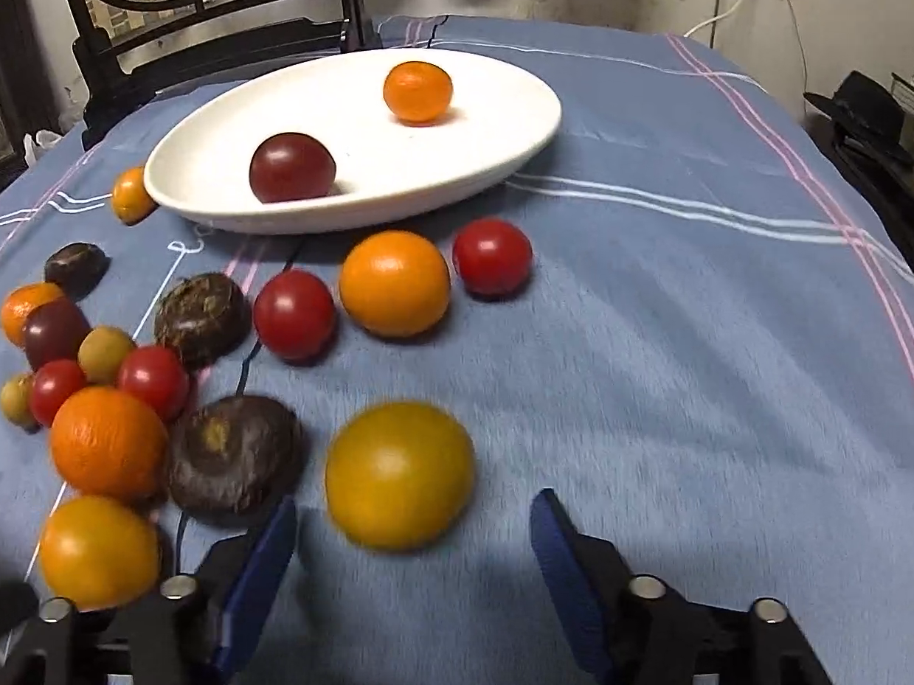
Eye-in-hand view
Jaw opening for the yellow-orange fruit at (400, 473) (cm)? Reply in plain English. -> I'd estimate 3.8 cm.
Compare the depth of the white oval plate at (486, 124) and the yellow-orange fruit at (400, 473); which is closer to the camera? Reply in plain English. -> Looks like the yellow-orange fruit.
